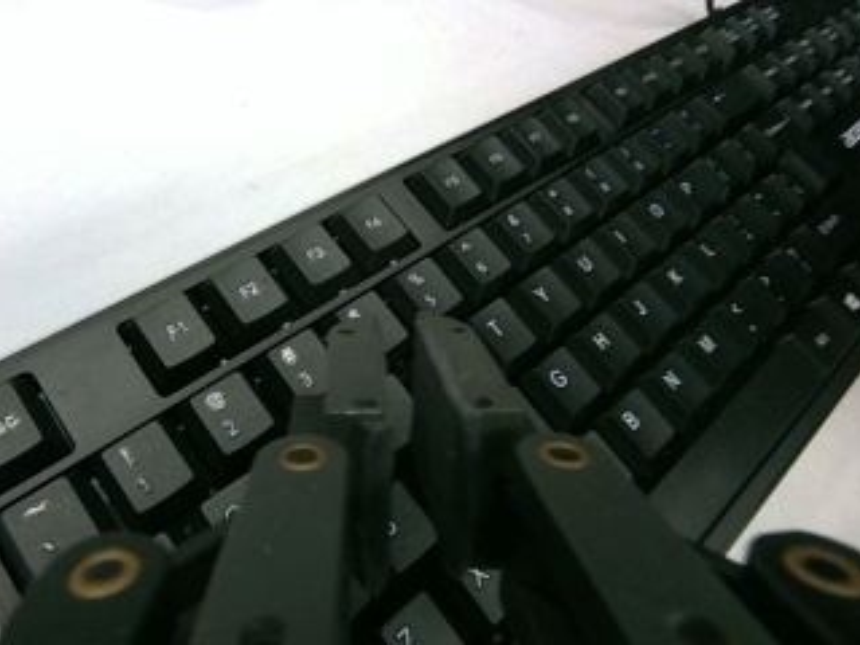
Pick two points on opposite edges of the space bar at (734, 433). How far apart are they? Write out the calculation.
True size: about 1.5 cm
Opposite edges: (717, 419), (762, 458)
Size in the image = sqrt((762 - 717)^2 + (458 - 419)^2) = 60 px
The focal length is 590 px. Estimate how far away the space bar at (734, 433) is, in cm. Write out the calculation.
Depth = focal length * true size / size in the image = 590 * 1.5 / 60 = 14.8 cm
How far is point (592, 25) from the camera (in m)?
0.257
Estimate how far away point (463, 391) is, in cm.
8.2
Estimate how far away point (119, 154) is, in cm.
17.0
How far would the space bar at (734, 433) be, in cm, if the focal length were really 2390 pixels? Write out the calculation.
Depth = focal length * true size / size in the image = 2390 * 1.5 / 60 = 59.8 cm
